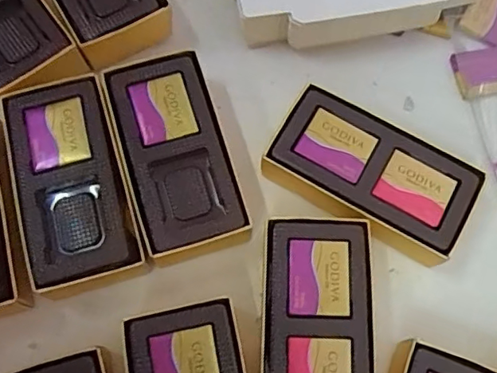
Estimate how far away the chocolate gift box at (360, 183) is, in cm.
31.2
